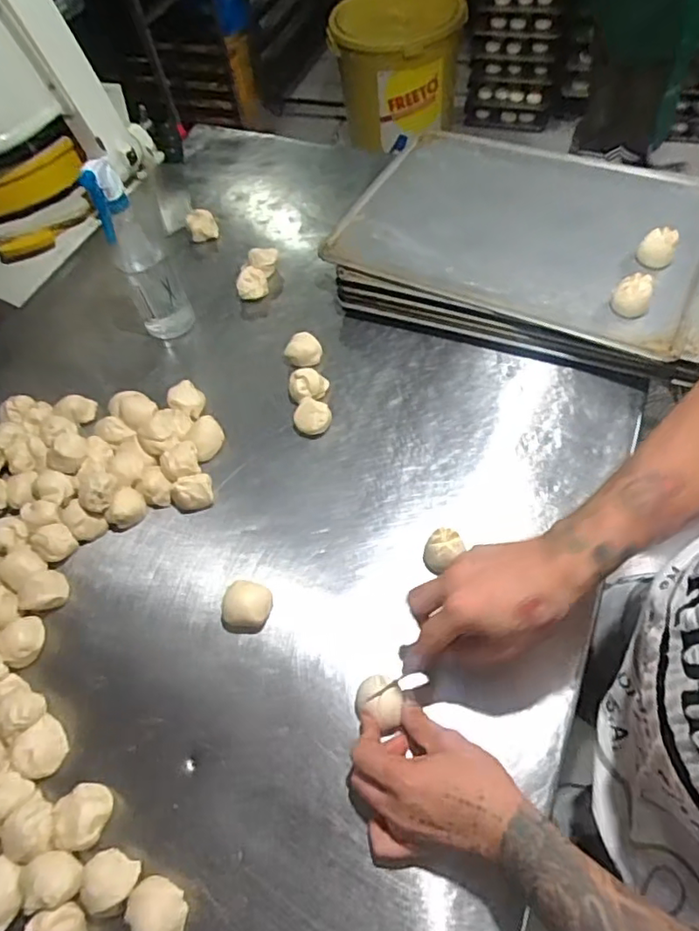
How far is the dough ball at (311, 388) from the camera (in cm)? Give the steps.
Endpoints: (287, 385), (329, 385)
True span ≈ 5.2 cm
Span in the image = 329 − 287 = 42 px
Focal length ≈ 580 px
Depth = focal length × true span / span in the image = 580 × 5.2 / 42 = 71.8 cm
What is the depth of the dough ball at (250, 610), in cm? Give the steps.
Endpoints: (247, 580), (247, 634)
True span ≈ 5.3 cm
Span in the image = 634 − 580 = 54 px
Depth = focal length × true span / span in the image = 580 × 5.3 / 54 = 56.9 cm
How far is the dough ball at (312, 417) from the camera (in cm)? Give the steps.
Endpoints: (312, 398), (312, 437)
True span ≈ 4.7 cm
Span in the image = 437 − 398 = 39 px
Depth = focal length × true span / span in the image = 580 × 4.7 / 39 = 69.9 cm
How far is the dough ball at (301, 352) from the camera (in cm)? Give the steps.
Endpoints: (284, 350), (323, 350)
True span ≈ 5.1 cm
Span in the image = 323 − 284 = 39 px
Depth = focal length × true span / span in the image = 580 × 5.1 / 39 = 75.8 cm
